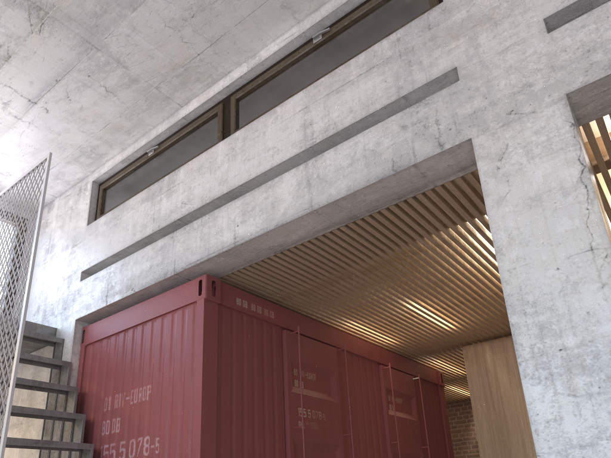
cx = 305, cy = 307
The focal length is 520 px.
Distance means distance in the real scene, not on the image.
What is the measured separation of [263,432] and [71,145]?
380 cm

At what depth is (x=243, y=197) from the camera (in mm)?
4297

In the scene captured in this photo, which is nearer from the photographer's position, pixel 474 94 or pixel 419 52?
pixel 474 94

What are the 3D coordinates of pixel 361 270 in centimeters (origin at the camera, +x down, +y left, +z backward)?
(-34, -50, -473)

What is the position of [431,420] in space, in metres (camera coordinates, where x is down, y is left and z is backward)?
(1.60, -1.79, -7.45)

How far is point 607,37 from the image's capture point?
9.02 feet

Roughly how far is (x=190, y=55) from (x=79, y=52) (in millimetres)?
968

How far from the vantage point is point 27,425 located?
5.53 m

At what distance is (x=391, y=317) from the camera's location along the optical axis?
5911 mm

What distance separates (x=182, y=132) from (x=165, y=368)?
2.44 metres

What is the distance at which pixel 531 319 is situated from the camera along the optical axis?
260cm

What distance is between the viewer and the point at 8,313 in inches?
164

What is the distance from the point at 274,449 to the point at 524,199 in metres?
3.00

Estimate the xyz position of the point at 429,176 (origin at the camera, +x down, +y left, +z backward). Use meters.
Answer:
(-0.86, -0.82, -3.45)

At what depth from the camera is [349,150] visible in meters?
3.69

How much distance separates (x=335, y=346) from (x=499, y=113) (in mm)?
3347

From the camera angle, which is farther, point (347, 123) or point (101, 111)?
point (101, 111)

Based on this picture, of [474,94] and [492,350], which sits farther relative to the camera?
[492,350]

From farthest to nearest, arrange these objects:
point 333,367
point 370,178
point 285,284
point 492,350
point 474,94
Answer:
point 492,350 → point 333,367 → point 285,284 → point 370,178 → point 474,94

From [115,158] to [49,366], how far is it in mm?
2407

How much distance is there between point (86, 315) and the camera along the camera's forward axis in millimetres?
5413

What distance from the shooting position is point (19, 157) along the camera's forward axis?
5.90 metres

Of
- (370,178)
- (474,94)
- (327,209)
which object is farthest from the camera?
(327,209)
